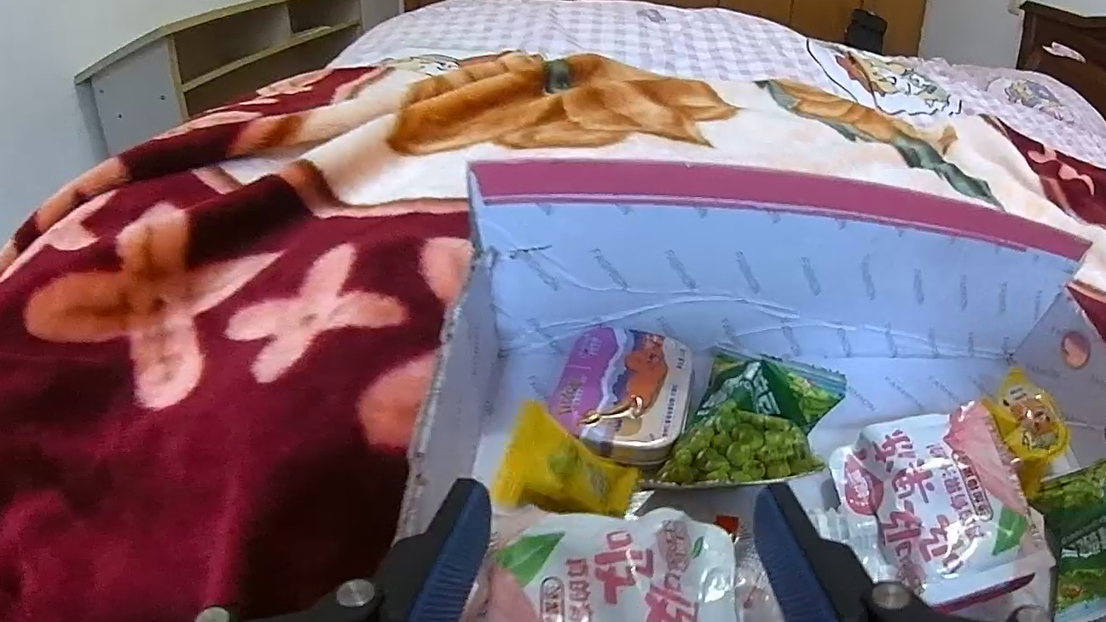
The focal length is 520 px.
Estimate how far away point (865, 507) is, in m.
0.15
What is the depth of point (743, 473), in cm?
15.5
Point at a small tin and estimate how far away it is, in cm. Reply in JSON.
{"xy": [623, 390], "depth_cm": 18.7}
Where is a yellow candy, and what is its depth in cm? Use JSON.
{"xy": [547, 471], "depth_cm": 13.8}
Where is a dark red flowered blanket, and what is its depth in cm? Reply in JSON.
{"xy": [197, 355], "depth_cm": 19.8}
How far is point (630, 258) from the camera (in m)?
0.19
